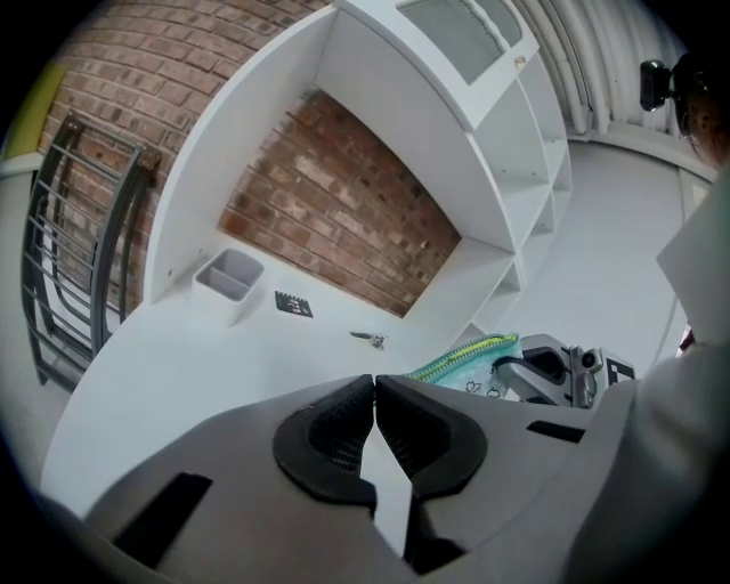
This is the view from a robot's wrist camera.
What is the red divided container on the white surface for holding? It isn't red; it's white and grey.
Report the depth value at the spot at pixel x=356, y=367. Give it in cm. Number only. 38.4
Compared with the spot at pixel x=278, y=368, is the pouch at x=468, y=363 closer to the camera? Yes
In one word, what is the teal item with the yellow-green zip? Pouch
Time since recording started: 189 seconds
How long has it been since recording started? It has been 189 seconds since recording started.
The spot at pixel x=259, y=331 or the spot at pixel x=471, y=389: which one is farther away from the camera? spot at pixel x=259, y=331
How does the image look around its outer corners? Dark, from the fisheye lens.
